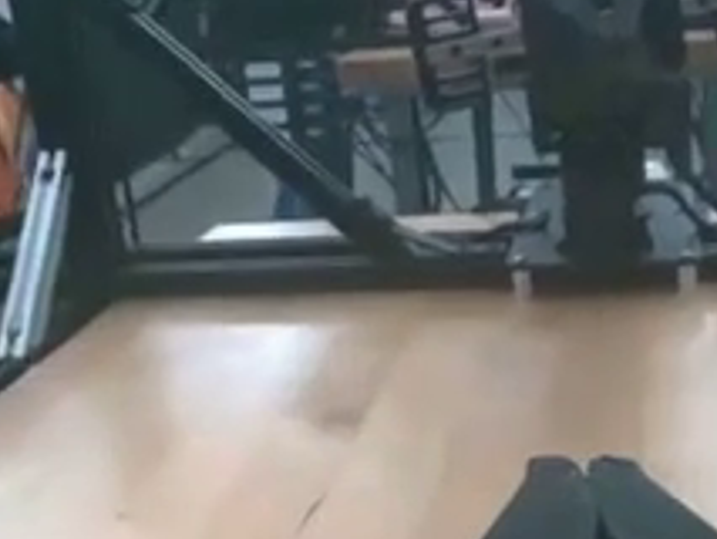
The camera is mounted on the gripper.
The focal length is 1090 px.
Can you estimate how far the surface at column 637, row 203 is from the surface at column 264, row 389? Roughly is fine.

Roughly 27 centimeters.

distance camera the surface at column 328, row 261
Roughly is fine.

Roughly 77 centimeters.

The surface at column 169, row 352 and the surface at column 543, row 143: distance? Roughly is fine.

Roughly 27 centimeters.

